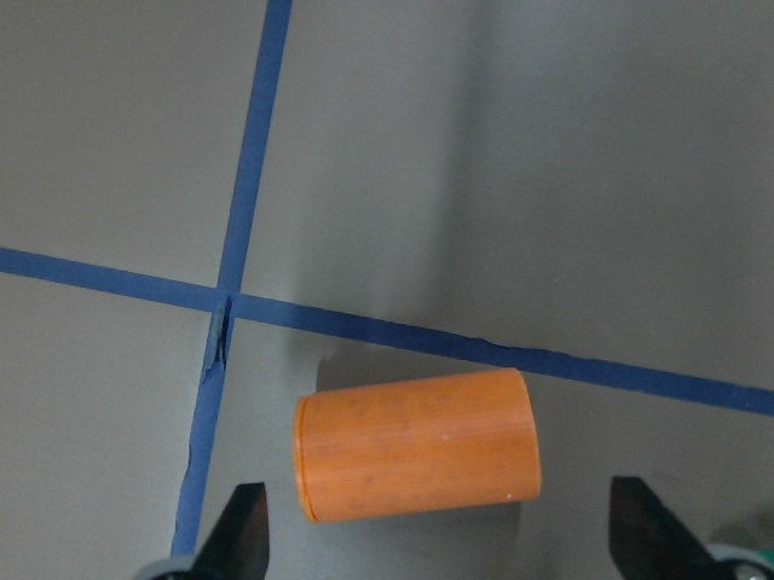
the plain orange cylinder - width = 4.3 cm
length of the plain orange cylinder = 7.9 cm
